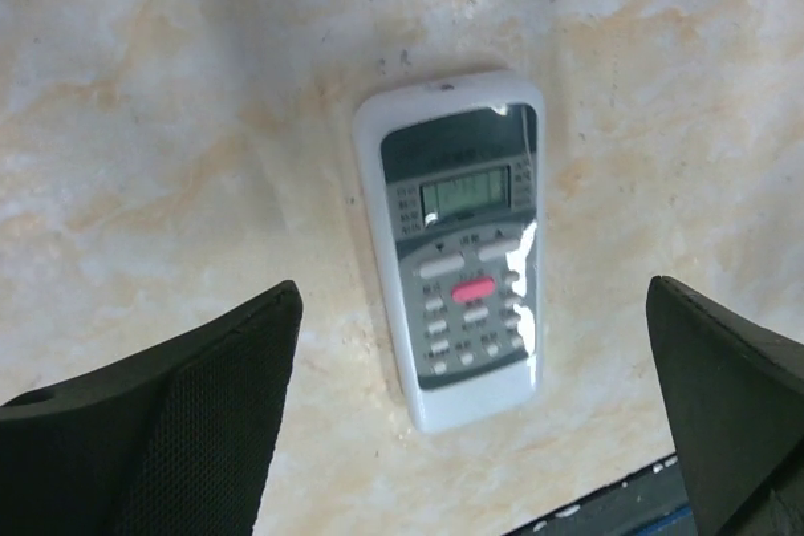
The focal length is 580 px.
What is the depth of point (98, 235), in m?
0.15
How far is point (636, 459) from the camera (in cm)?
31.8
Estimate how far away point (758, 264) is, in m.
0.27
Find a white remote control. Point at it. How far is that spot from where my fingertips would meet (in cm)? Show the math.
Where the fingertips would meet: pixel (477, 292), depth ≈ 14.9 cm
White remote control: pixel (450, 134), depth ≈ 15.4 cm
Forward = object depth - fingertip depth = 15.4 - 14.9 = 0.5 cm
Right of the fingertips ≈ -0.7 cm
Down from the fingertips ≈ -4.2 cm
Total distance = sqrt(forward^2 + right^2 + down^2) = sqrt(0.5^2 + (-0.7)^2 + (-4.2)^2) = 4.3 cm
